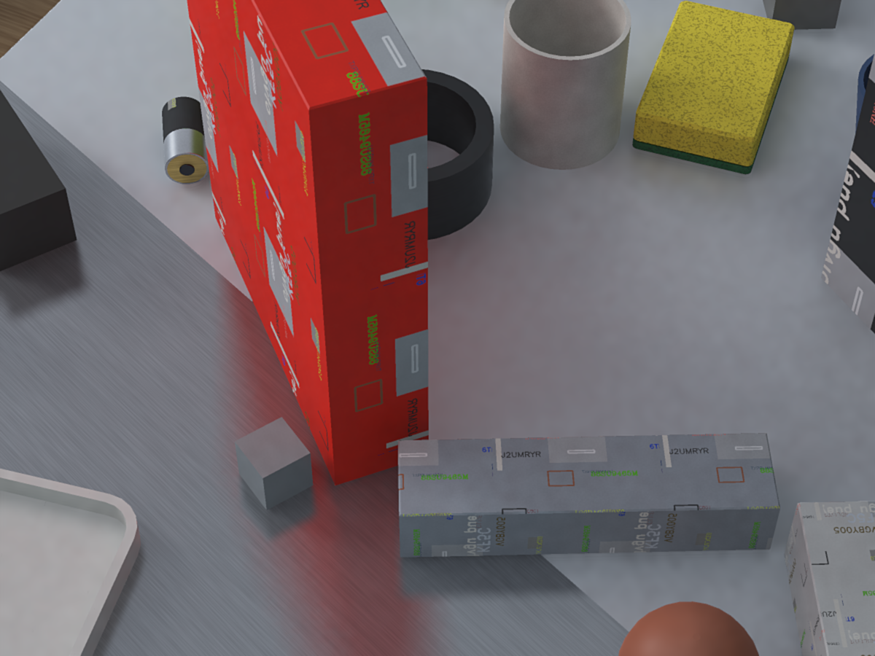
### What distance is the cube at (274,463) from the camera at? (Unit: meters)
0.927

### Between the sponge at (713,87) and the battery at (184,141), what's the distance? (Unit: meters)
0.321

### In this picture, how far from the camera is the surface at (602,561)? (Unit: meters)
0.923

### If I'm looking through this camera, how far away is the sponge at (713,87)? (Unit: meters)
1.110

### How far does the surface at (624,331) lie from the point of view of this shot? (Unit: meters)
1.022

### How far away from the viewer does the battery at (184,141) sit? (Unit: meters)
1.084

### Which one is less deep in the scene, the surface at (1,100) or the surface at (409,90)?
surface at (409,90)

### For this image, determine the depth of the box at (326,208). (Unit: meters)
0.798

